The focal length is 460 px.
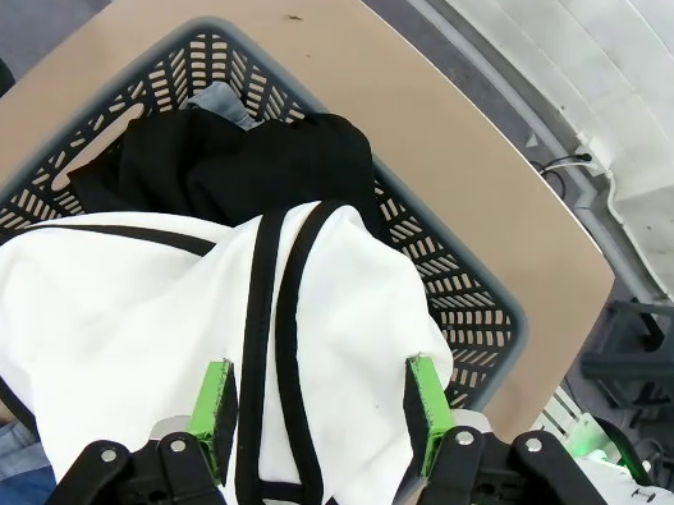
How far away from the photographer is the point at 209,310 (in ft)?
0.614

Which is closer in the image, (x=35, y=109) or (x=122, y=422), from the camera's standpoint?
(x=122, y=422)

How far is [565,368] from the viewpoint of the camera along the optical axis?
1.454 ft

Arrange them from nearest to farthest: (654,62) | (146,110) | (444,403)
(444,403) < (146,110) < (654,62)

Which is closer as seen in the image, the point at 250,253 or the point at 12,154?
the point at 250,253

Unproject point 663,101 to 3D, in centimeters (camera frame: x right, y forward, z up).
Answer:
(101.0, 111.5, 44.6)

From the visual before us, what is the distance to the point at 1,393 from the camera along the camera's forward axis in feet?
0.643

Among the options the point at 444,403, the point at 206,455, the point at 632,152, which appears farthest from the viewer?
the point at 632,152

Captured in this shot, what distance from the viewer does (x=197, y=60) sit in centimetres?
29.4

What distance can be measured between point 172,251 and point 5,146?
0.845 ft

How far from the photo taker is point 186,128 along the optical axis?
10.18 inches

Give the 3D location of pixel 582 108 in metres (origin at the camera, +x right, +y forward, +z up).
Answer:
(0.854, 1.388, 0.486)

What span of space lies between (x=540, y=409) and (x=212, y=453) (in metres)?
0.422

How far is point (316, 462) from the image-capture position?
0.188 meters

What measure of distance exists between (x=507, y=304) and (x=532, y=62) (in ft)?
4.718

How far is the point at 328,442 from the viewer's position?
0.196 m

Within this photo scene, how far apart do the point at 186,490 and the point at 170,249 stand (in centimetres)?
15.1

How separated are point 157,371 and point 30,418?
9.6cm

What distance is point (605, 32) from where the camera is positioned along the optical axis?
3.654 feet

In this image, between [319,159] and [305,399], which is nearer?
[305,399]

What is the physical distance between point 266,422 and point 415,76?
37.1cm

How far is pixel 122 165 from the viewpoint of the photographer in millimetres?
250

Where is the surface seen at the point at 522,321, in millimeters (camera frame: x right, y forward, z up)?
(122, 287, -46)
